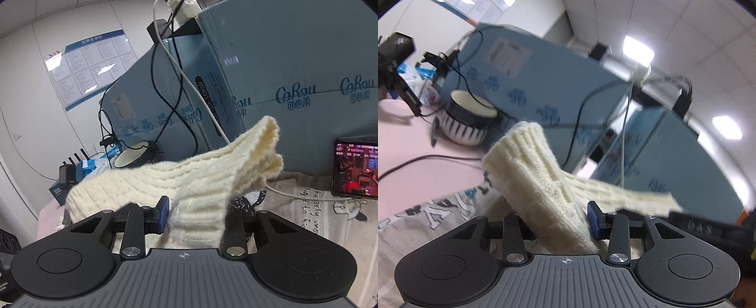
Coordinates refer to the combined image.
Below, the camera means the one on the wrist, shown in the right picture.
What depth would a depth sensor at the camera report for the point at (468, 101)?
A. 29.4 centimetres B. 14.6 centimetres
A. 29.4 centimetres
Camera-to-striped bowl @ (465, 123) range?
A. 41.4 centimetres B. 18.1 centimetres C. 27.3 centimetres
C. 27.3 centimetres
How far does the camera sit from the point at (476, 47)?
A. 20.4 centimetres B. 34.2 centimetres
B. 34.2 centimetres
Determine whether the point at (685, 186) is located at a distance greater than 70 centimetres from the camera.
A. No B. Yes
A. No
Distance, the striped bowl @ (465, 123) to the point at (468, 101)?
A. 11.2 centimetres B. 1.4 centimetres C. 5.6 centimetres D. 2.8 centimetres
C. 5.6 centimetres
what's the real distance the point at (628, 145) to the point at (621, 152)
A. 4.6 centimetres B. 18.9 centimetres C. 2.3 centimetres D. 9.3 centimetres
C. 2.3 centimetres
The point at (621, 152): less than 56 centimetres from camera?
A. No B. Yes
B. Yes
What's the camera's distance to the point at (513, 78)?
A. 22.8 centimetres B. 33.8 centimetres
B. 33.8 centimetres
